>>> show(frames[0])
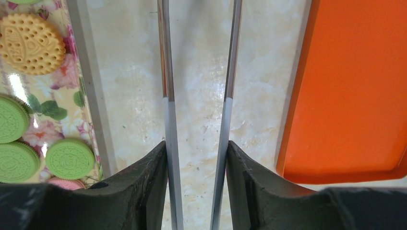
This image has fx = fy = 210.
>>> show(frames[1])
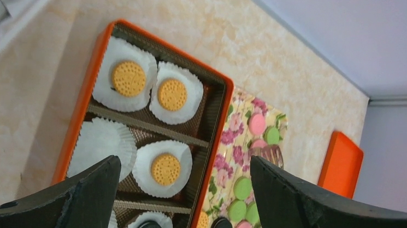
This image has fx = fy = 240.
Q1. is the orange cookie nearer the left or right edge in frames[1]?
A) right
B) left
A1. B) left

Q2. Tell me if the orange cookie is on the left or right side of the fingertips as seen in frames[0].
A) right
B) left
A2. B) left

